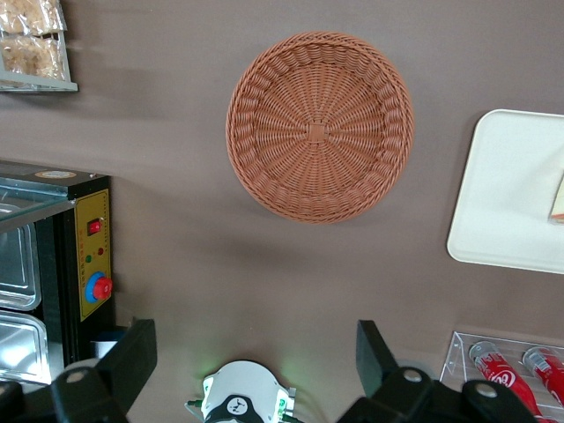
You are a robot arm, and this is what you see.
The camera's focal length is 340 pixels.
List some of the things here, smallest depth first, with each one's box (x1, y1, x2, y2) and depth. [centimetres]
- gray rack: [0, 32, 78, 93]; 52.1 cm
- packaged bread: [0, 35, 65, 80]; 55.9 cm
- black yellow oven: [0, 160, 115, 386]; 57.1 cm
- white rectangular tray: [448, 109, 564, 274]; 57.3 cm
- round wicker basket: [226, 32, 413, 224]; 57.4 cm
- red soda can: [469, 341, 556, 423]; 62.9 cm
- clear plastic container: [440, 331, 564, 423]; 67.8 cm

